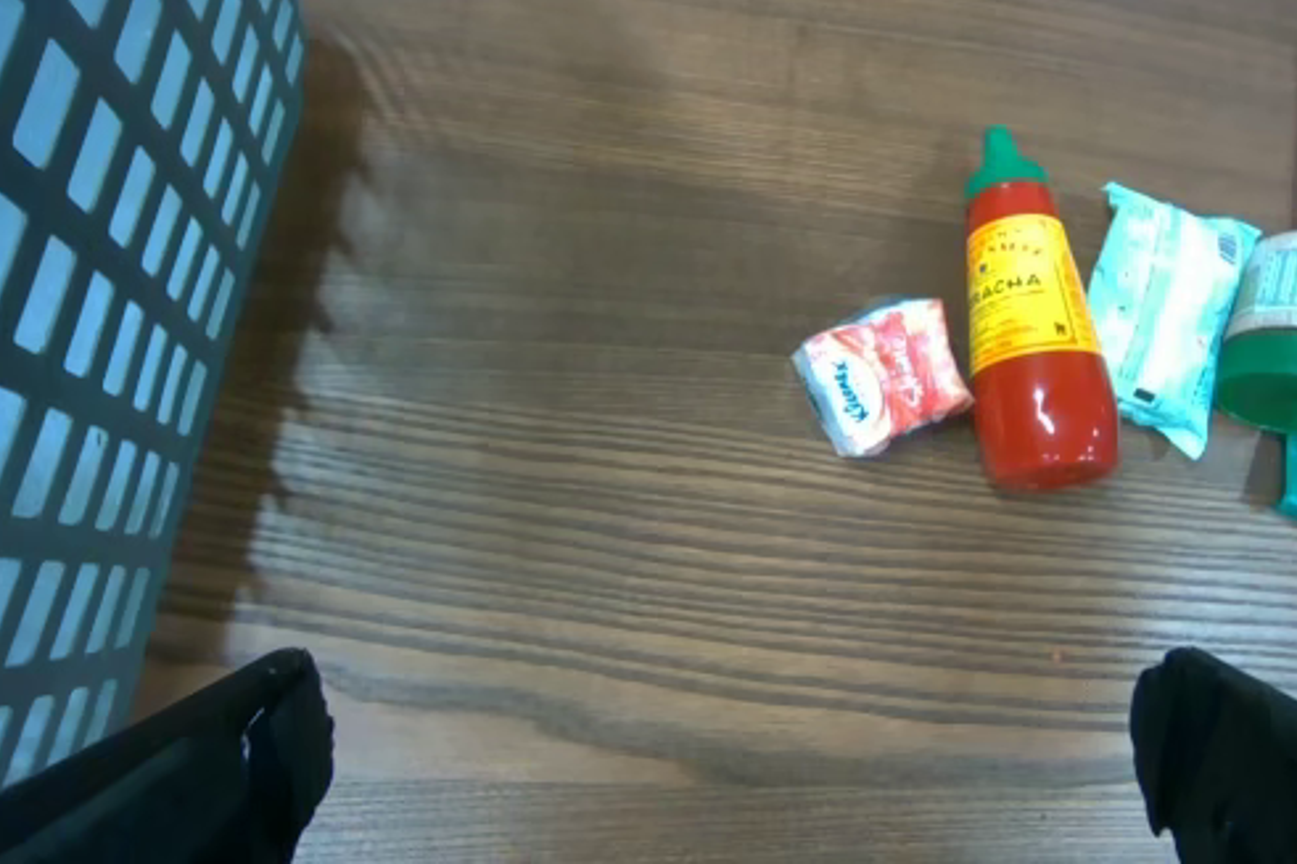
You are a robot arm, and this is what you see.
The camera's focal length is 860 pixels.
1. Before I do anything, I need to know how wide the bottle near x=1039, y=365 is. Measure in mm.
Looks like 49 mm.
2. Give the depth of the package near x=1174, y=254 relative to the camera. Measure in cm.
I'd say 42.8 cm.
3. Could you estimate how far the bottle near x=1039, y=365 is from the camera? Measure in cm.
I'd say 37.0 cm.
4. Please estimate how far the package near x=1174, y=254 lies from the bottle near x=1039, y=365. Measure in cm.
I'd say 12.0 cm.
